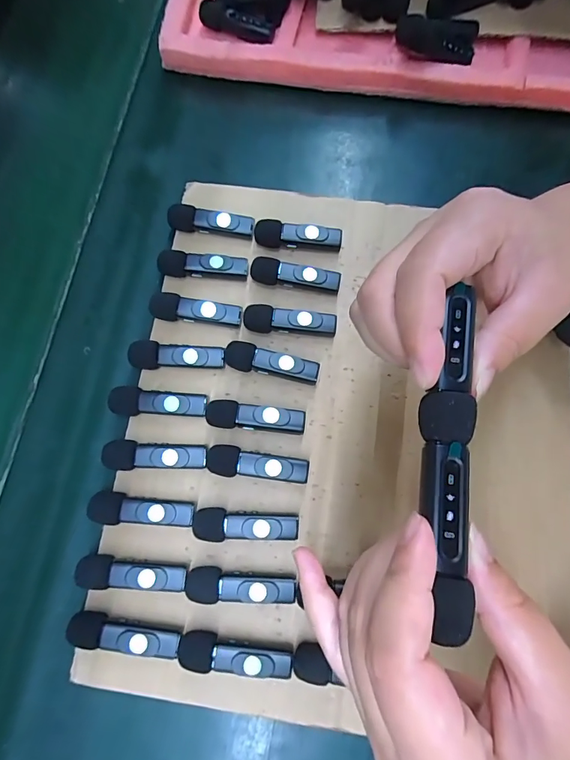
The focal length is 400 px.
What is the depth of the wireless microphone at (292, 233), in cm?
30.3
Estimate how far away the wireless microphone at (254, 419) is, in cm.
26.7
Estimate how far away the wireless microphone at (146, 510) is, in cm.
25.4
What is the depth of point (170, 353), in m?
0.27
